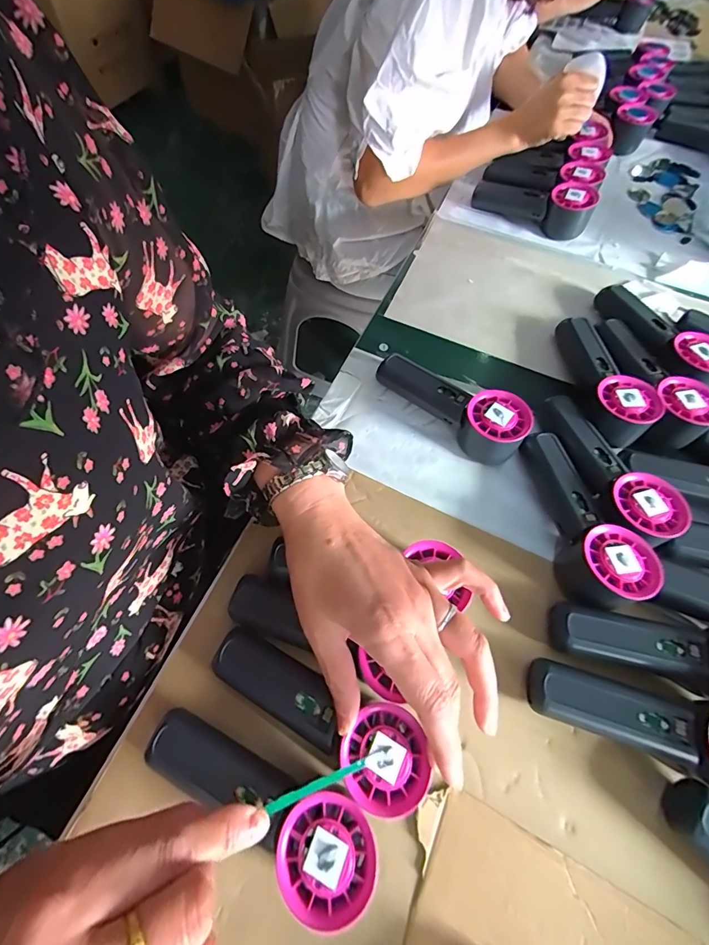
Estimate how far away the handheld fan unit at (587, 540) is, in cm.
38.1
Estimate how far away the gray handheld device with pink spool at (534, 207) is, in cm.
60.1
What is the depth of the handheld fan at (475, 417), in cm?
43.7
